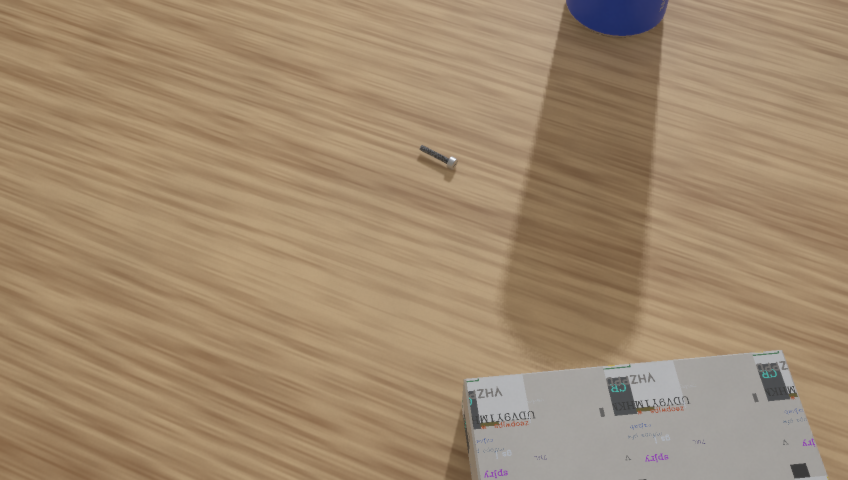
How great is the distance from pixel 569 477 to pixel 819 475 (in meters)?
0.089

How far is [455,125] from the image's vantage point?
48.0cm

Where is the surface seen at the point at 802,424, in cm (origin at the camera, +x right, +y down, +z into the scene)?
(13.9, 6.8, 36.3)

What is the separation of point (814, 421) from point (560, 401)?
0.106 m

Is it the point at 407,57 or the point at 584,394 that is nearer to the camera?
the point at 584,394

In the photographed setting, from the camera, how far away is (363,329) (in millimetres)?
413

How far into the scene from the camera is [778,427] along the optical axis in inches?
14.26

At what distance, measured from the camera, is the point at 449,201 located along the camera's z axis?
1.484ft

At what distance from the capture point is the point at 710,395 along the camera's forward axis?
369 mm

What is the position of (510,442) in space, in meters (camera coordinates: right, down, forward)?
(0.031, 0.073, 0.358)

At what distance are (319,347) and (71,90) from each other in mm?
196

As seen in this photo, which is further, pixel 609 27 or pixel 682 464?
pixel 609 27

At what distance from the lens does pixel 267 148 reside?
1.542ft

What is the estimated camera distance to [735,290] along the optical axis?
1.396 ft

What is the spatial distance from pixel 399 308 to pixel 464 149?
9.4 cm

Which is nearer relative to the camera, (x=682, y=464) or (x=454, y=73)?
(x=682, y=464)

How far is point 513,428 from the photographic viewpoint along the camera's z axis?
0.361 meters
